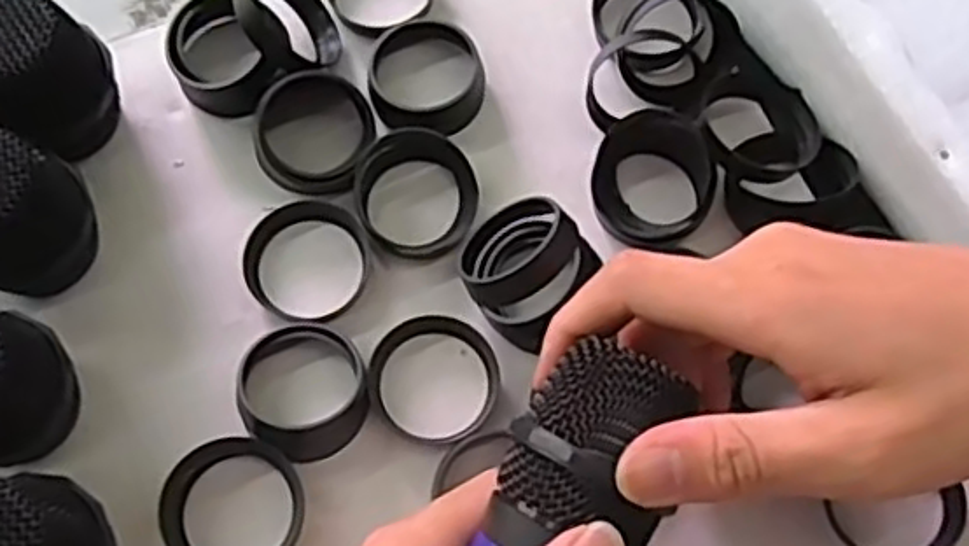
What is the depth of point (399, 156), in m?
0.345
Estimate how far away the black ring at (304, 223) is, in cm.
34.7
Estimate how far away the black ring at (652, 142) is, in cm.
35.4
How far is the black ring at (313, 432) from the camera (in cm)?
32.9
